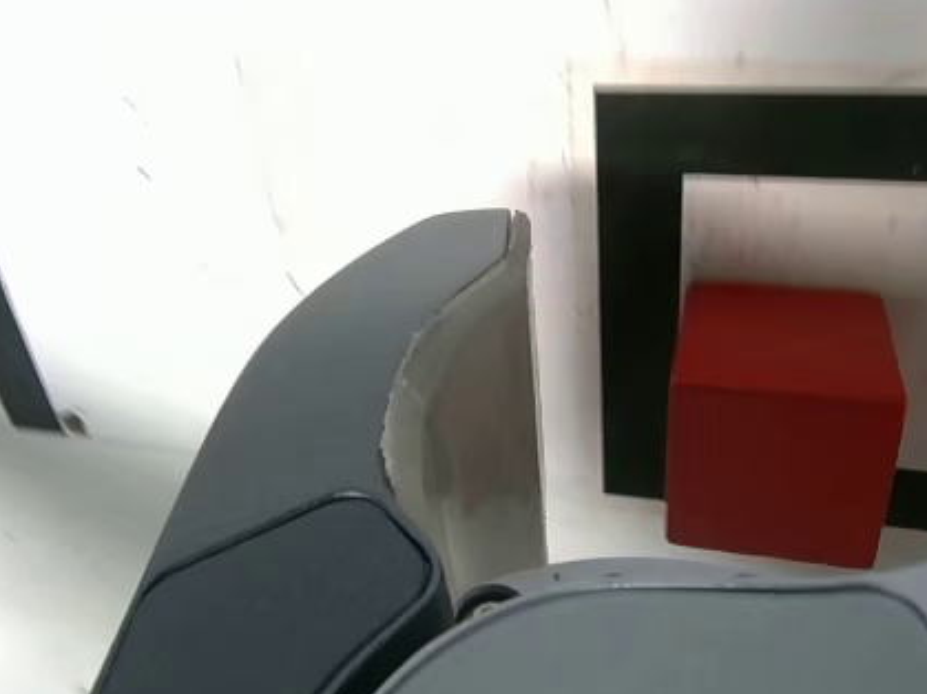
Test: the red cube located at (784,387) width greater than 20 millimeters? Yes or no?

Yes.

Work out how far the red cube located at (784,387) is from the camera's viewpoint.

The red cube located at (784,387) sits about 15.1 centimeters away.

